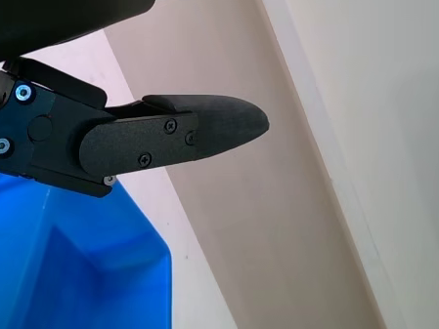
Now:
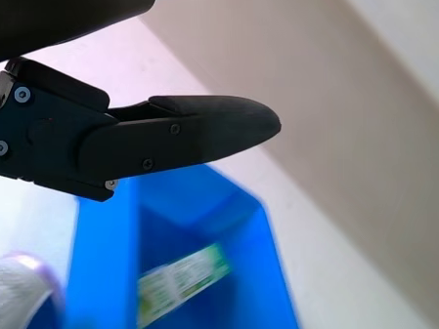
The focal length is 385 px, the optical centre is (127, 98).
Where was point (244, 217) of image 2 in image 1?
[148, 261]
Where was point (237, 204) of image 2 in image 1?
[145, 245]
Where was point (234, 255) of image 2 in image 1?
[126, 298]
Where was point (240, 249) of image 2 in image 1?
[134, 293]
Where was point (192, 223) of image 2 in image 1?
[93, 252]
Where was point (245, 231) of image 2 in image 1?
[145, 276]
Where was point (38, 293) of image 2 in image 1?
out of view
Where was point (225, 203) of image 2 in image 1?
[133, 241]
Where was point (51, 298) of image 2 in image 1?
out of view
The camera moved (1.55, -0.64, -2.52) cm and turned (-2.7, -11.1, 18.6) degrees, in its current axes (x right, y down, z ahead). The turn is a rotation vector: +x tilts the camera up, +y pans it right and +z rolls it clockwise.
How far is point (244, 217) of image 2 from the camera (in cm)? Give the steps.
Same point in image 1: (148, 261)
Lens distortion: small
Without the rotation = (148, 261) rotated by (2.7, 11.1, -18.6) degrees = (272, 219)
Shift in x = 272 − 244 = 28 px
Pixels from centre = 272 − 127 = 145 px
Depth = (focal length × move right − pixels from centre × move ahead) ÷ shift = (385 × 1.55 − 145 × (-2.52)) ÷ 28 = (596.75 − (-365.4)) ÷ 28 = 962.15 ÷ 28 = 34.4 cm
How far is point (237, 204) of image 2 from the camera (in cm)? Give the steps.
Same point in image 1: (145, 245)
Lens distortion: small
Without the rotation = (145, 245) rotated by (2.7, 11.1, -18.6) degrees = (264, 204)
Shift in x = 264 − 237 = 27 px
Pixels from centre = 264 − 127 = 137 px
Depth = (focal length × move right − pixels from centre × move ahead) ÷ shift = (385 × 1.55 − 137 × (-2.52)) ÷ 27 = (596.75 − (-345.24)) ÷ 27 = 941.99 ÷ 27 = 34.9 cm
